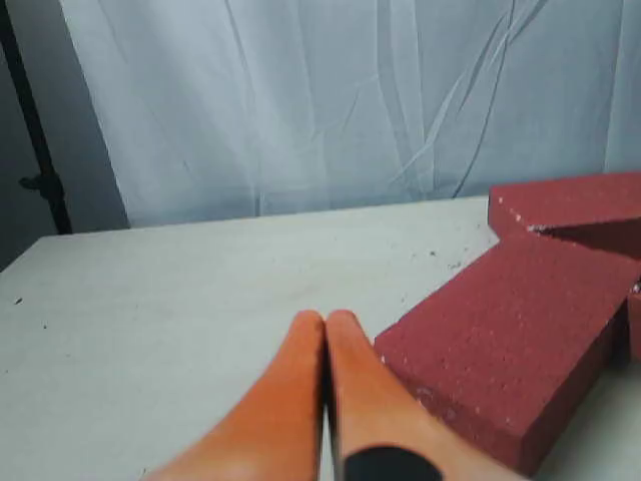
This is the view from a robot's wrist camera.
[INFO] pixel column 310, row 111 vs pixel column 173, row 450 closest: pixel column 173, row 450
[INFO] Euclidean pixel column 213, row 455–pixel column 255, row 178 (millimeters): 682
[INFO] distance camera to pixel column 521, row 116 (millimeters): 702
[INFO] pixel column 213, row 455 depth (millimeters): 63
